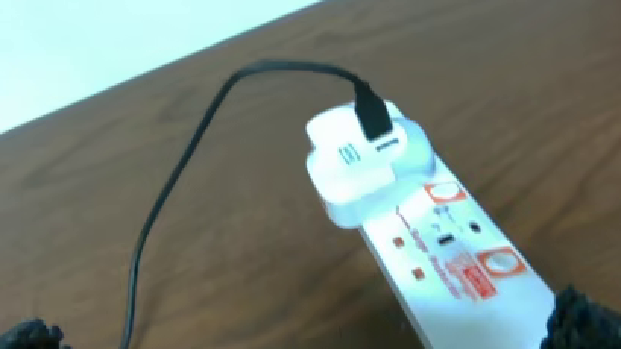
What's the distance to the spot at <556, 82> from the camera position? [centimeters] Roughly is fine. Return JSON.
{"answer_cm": 37}
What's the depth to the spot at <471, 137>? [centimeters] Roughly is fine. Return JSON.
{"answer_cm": 35}
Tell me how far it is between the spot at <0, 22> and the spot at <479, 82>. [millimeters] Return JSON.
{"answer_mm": 428}
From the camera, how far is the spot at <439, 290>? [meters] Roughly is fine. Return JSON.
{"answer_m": 0.25}
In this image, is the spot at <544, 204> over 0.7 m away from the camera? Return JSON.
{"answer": false}
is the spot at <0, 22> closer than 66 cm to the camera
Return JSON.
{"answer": true}
